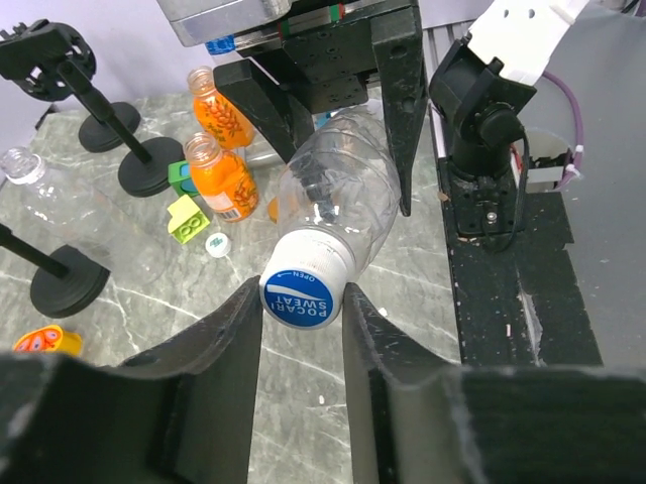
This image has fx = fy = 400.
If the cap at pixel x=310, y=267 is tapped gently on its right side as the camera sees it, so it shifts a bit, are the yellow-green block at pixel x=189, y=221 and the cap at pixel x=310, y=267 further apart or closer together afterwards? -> Closer together.
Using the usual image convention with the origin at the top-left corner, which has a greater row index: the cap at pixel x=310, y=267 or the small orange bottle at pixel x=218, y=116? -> The cap.
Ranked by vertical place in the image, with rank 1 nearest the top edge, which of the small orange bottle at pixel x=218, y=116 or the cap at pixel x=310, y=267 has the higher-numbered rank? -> The cap.
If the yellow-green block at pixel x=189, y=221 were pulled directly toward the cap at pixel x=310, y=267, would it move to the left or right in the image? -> Right.
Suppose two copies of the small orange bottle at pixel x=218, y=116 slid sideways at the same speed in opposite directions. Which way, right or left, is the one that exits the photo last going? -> Right.
